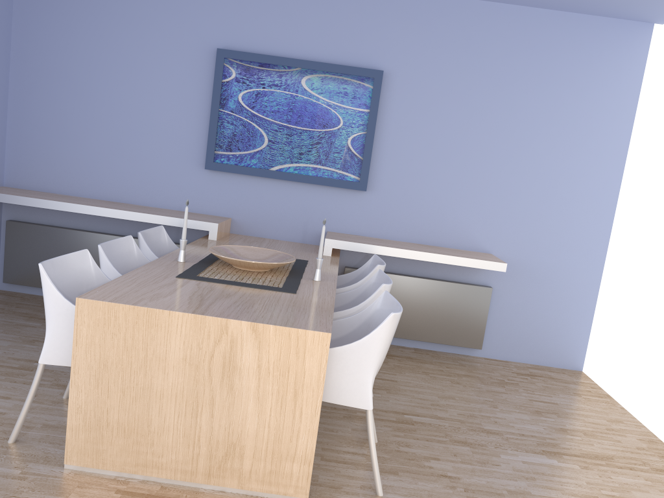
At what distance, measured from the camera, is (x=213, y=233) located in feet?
13.4

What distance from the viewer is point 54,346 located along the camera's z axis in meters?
2.43

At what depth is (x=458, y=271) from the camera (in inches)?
179

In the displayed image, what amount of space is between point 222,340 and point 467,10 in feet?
10.7

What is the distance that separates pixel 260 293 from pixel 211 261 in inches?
27.3

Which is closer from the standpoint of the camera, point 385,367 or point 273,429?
point 273,429

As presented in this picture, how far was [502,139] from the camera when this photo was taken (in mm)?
4384

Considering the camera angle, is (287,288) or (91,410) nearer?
(91,410)

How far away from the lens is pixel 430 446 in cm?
297

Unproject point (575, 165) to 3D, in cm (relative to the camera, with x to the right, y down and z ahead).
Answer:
(186, -64, 440)

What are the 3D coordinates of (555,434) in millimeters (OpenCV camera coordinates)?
(1295, 1073, 3334)

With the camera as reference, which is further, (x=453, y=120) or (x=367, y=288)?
(x=453, y=120)

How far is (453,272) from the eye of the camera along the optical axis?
4541 millimetres

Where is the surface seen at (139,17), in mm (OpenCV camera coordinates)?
(-1455, -1743, 4337)

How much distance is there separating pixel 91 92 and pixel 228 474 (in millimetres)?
3314

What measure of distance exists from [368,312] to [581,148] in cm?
256

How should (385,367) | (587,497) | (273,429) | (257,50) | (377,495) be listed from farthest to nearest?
(257,50)
(385,367)
(587,497)
(377,495)
(273,429)

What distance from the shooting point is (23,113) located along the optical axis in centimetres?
446

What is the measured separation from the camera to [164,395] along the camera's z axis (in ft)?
7.48

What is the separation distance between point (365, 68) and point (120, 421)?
303 centimetres

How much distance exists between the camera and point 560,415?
3.62 metres

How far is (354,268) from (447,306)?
784mm

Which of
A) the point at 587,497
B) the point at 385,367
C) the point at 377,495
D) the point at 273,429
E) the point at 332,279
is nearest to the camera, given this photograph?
the point at 273,429
